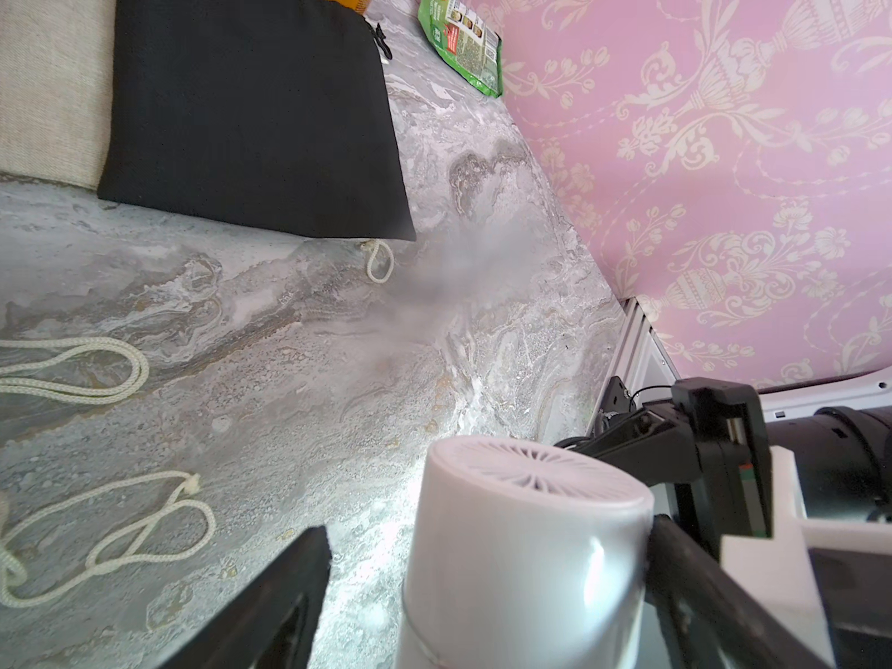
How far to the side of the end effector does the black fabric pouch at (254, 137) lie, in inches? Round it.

7 to the left

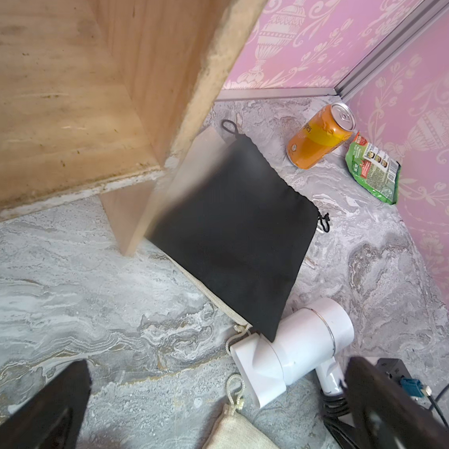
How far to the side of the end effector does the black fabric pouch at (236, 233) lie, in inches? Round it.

1 to the right

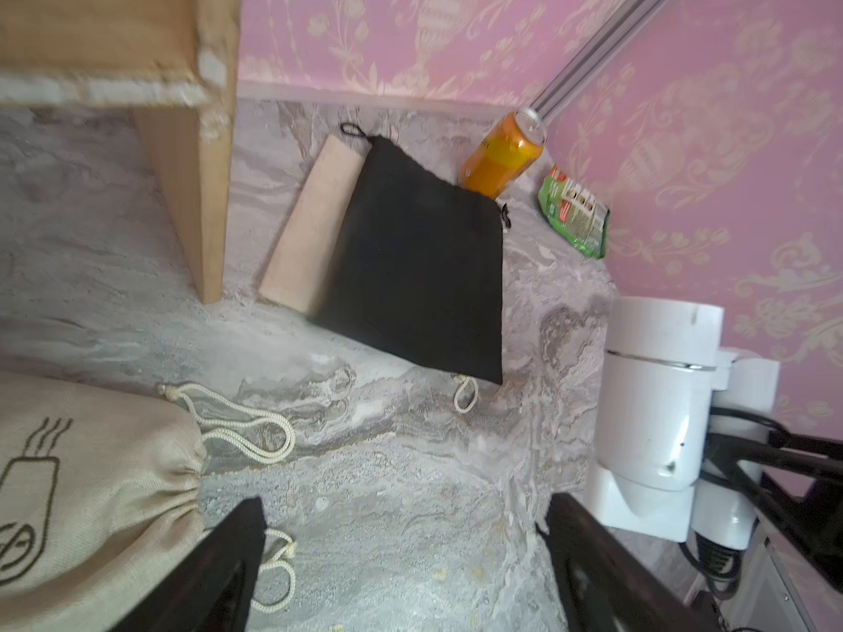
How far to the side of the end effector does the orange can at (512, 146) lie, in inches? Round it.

5 to the right

